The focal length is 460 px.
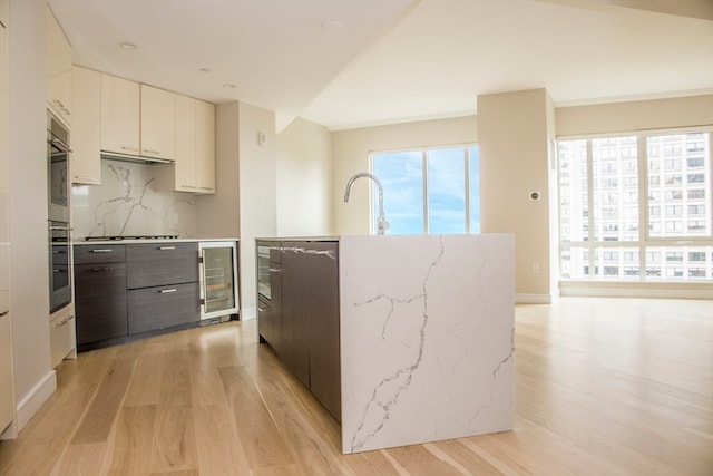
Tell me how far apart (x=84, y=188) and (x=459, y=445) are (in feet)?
11.9

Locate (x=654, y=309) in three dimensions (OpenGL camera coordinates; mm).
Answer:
(3177, -760, -4887)

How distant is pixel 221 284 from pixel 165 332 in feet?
2.29

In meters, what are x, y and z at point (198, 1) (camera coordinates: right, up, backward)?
(-0.91, 1.37, -2.65)

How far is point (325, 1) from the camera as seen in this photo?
2.67 meters

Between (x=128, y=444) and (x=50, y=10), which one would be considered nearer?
(x=128, y=444)

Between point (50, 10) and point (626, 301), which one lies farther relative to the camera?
point (626, 301)

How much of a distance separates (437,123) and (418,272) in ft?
17.6

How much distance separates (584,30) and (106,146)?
4.07m

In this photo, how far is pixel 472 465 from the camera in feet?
5.15

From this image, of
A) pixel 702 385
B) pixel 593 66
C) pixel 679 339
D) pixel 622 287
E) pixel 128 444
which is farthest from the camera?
pixel 622 287

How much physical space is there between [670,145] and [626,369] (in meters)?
4.38

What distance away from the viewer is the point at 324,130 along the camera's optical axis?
23.5 ft

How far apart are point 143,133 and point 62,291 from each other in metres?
1.71

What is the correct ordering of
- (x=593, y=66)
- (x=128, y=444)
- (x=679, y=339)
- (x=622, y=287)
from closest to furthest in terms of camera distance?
(x=128, y=444) < (x=679, y=339) < (x=593, y=66) < (x=622, y=287)

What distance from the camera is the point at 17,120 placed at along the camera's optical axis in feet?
6.65

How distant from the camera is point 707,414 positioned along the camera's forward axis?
2023 mm

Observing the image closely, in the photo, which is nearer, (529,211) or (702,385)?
(702,385)

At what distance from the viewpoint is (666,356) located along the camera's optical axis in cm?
300

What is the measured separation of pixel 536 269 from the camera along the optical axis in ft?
18.0

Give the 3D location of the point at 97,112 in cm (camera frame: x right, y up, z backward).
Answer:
(-207, 101, -366)

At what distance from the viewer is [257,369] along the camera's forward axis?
278 cm

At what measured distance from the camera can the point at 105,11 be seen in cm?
275
